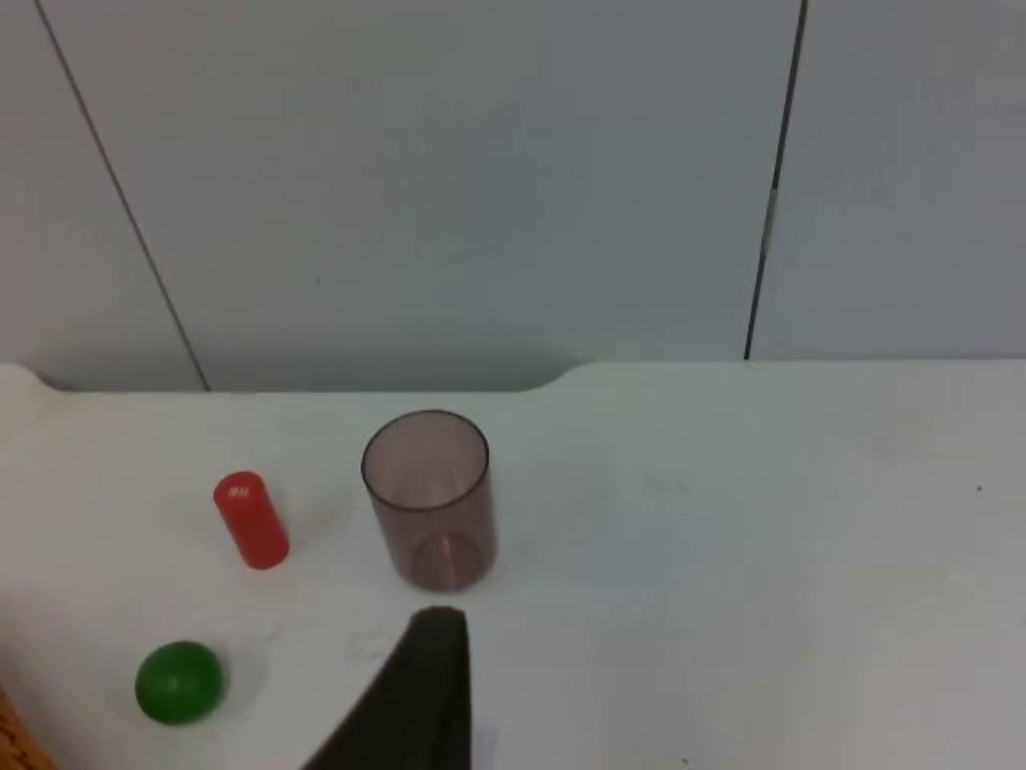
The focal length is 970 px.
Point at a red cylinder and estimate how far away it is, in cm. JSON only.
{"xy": [244, 504], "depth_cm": 56.6}
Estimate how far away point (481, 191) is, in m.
0.603
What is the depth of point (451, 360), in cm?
72.0
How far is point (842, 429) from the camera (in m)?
0.658
